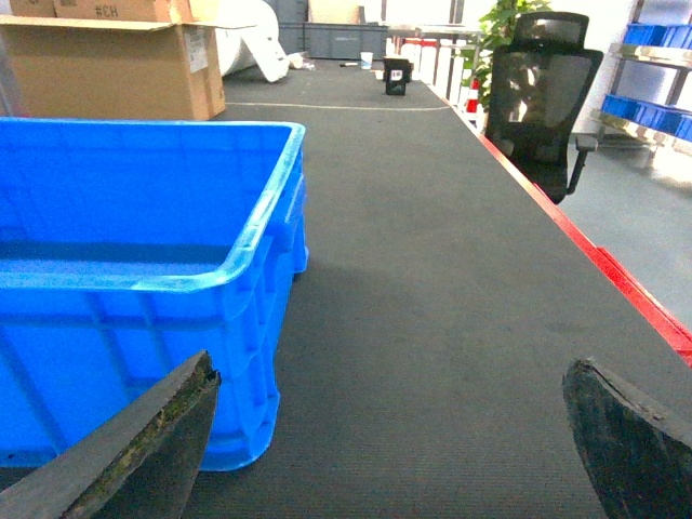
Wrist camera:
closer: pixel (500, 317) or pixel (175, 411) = pixel (175, 411)
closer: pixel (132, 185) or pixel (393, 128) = pixel (132, 185)
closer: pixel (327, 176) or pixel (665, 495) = pixel (665, 495)
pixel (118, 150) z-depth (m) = 0.498
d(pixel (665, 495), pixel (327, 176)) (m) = 0.837
